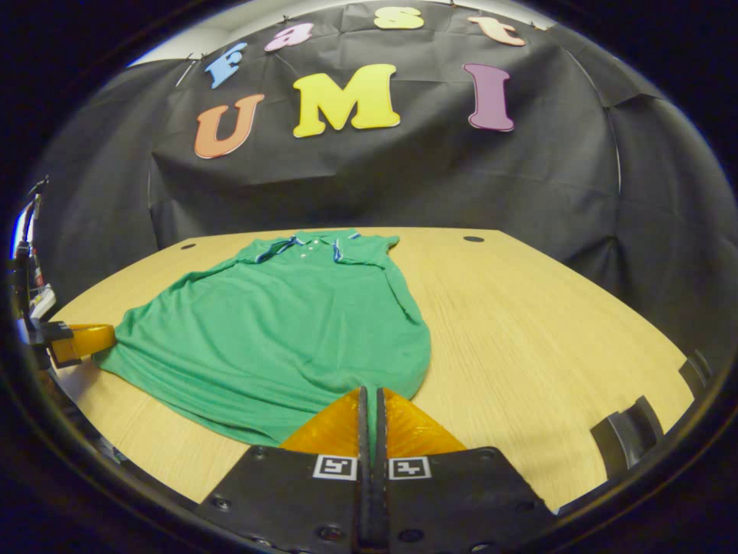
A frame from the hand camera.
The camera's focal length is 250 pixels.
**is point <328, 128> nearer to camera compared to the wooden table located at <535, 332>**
nope

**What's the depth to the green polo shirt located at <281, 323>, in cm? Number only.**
24.8

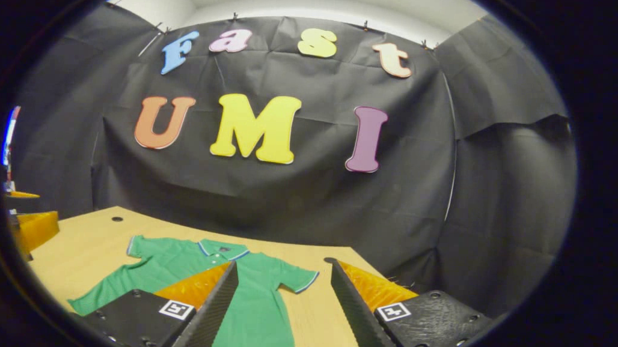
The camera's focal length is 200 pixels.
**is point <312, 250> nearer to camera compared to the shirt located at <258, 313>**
nope

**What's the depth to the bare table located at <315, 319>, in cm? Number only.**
28.4

